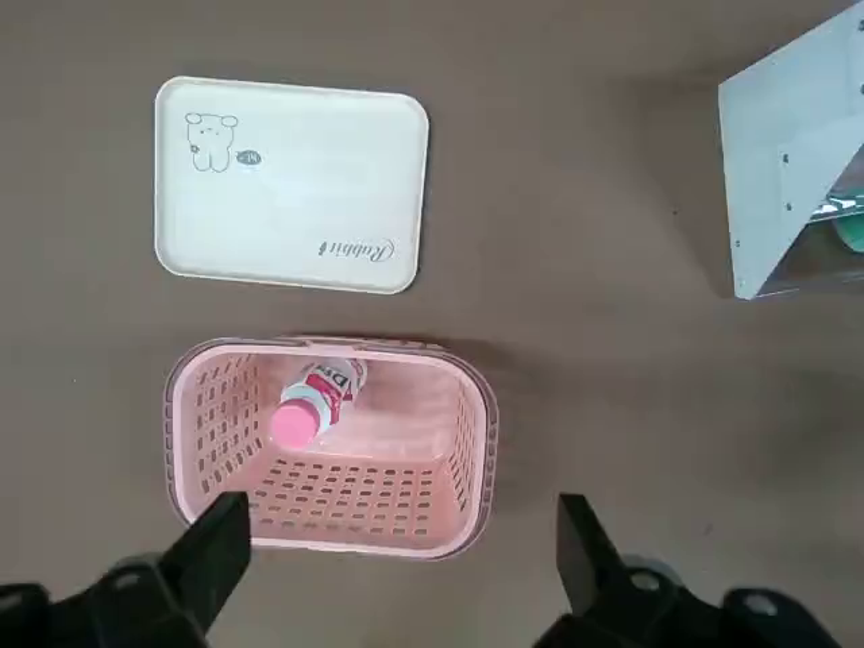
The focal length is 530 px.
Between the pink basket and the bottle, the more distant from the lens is the pink basket.
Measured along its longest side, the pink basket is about 11.7 inches.
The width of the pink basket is 8.0 inches.
